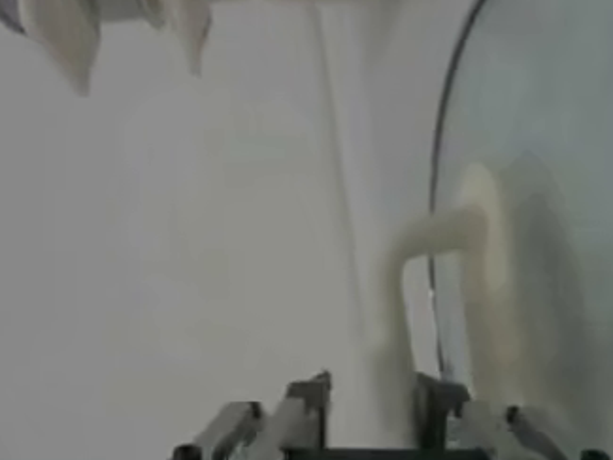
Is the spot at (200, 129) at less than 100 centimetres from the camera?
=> Yes.
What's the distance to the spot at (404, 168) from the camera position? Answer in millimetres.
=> I'd estimate 404 millimetres.
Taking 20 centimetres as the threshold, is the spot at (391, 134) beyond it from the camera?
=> Yes.
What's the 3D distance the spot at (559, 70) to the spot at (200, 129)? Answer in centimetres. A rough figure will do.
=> Roughly 46 centimetres.
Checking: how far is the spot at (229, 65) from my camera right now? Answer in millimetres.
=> The depth is 650 millimetres.
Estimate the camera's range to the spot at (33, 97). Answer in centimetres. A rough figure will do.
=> 62 centimetres from the camera.
